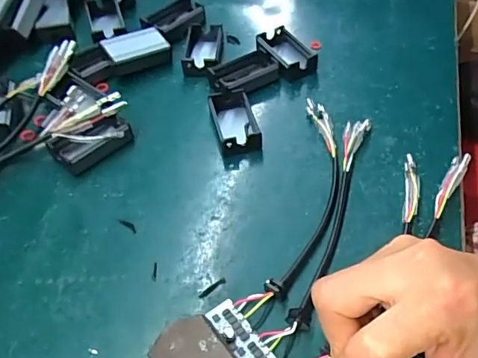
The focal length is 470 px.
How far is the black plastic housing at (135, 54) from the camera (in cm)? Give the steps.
Endpoints: (109, 59), (168, 42)
Physical span: about 5.1 cm
Apparent span = sqrt((168 - 109)^2 + (59 - 42)^2) = 61 px
Depth = focal length * physical span / apparent span = 470 * 5.1 / 61 = 39.3 cm
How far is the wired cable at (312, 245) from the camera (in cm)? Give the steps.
Endpoints: (311, 98), (247, 317)
Physical span: about 15.2 cm
Apparent span = sqrt((311 - 247)^2 + (317 - 98)^2) = 228 px
Depth = focal length * physical span / apparent span = 470 * 15.2 / 228 = 31.3 cm
